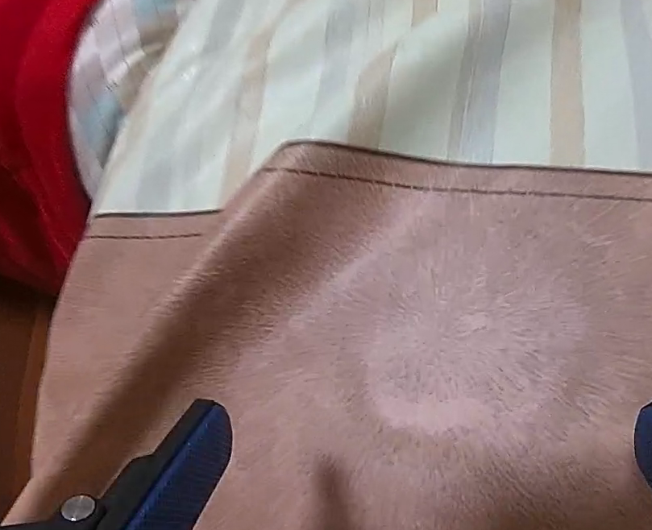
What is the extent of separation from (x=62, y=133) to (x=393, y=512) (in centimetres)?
28.2

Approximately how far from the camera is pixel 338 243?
17.8 centimetres

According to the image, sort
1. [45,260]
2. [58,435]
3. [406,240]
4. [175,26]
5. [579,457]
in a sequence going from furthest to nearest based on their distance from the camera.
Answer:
[45,260] > [175,26] > [58,435] > [406,240] > [579,457]

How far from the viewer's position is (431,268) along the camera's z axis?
0.548 ft

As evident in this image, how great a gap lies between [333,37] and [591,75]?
0.397 ft

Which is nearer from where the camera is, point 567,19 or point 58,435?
point 567,19

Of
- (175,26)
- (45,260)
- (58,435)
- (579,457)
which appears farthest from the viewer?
(45,260)

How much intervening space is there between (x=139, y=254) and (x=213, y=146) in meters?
0.060

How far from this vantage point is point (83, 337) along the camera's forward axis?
22.0 cm

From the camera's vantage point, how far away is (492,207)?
167 mm

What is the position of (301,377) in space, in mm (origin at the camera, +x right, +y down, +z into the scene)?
(-9, 39, 171)

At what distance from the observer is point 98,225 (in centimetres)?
23.7

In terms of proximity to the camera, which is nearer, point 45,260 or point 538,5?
point 538,5

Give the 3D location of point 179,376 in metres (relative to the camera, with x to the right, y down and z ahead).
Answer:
(-0.057, 0.042, 0.181)

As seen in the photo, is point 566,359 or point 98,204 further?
point 98,204

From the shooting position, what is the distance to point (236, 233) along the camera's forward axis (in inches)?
6.85

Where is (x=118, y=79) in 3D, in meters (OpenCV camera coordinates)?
(-0.133, -0.111, 0.273)

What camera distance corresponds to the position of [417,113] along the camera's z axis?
0.587 ft

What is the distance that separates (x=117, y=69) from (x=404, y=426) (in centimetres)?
26.3

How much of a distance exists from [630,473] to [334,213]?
0.134 metres

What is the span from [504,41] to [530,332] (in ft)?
0.391

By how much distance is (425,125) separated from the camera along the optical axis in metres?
0.179

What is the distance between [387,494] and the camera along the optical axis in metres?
0.147
